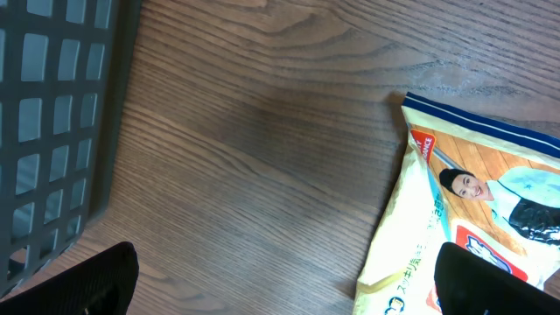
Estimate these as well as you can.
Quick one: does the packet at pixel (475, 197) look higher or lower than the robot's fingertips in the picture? higher
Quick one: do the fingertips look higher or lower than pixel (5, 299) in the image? higher
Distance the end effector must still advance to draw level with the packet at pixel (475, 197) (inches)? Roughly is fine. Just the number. 4
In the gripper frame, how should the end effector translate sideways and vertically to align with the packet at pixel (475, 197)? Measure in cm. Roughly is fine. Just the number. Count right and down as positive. (+14, +4)
